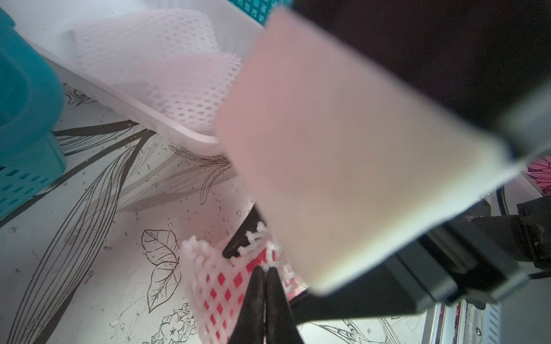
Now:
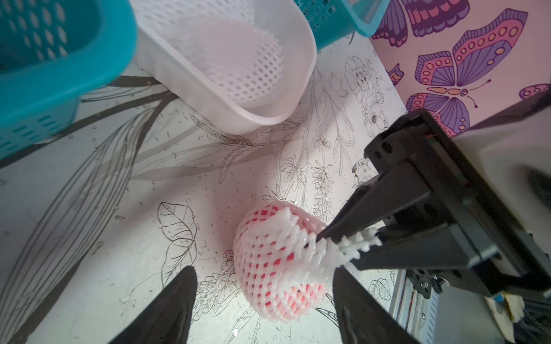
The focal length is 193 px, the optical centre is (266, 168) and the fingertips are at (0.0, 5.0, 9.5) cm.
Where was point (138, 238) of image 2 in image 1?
[124, 266]
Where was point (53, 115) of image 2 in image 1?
[31, 172]
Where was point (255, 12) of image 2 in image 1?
[216, 38]
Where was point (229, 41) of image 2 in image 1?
[185, 74]
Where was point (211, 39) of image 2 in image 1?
[169, 77]
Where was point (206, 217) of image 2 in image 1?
[189, 239]
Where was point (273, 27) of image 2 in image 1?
[234, 46]
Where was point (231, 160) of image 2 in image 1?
[212, 180]
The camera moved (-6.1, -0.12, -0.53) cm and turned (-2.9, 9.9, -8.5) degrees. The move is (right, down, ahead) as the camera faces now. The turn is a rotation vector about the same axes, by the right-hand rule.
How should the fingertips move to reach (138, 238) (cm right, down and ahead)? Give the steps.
Same point in image 1: (124, 266)
Lens distortion: small
Without the rotation = (124, 266) rotated by (2.9, -9.9, 8.5) degrees = (54, 242)
Shift in x = 54 - 138 = -84 px
Pixels from centre = 54 - 266 = -212 px
Depth = (focal length * move right - pixels from centre * move ahead) / shift = (193 * (-6.1) - (-212) * (-0.53)) / (-84) = (-1177.3 - 112.36) / (-84) = -1289.66 / (-84) = 15.4 cm
Right of the camera ~ -10.2 cm
Down from the camera ~ 5.3 cm
Offset = (right, down, depth) - fingertips = (-10.2, 5.3, 15.4) - (0.0, 5.0, 9.5) = (-10.2, 0.3, 5.9) cm
Would closing now pinch that exact spot? no
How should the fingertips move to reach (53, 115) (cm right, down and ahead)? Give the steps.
Same point in image 1: (31, 172)
Lens distortion: small
Without the rotation = (31, 172) rotated by (2.9, -9.9, 8.5) degrees = (-73, 114)
Shift in x = -73 - 53 = -126 px
Pixels from centre = -73 - 266 = -339 px
Depth = (focal length * move right - pixels from centre * move ahead) / shift = (193 * (-6.1) - (-339) * (-0.53)) / (-126) = (-1177.3 - 179.67) / (-126) = -1356.97 / (-126) = 10.8 cm
Right of the camera ~ -12.0 cm
Down from the camera ~ -2.8 cm
Offset = (right, down, depth) - fingertips = (-12.0, -2.8, 10.8) - (0.0, 5.0, 9.5) = (-12.0, -7.8, 1.3) cm
Would closing now pinch that exact spot? no
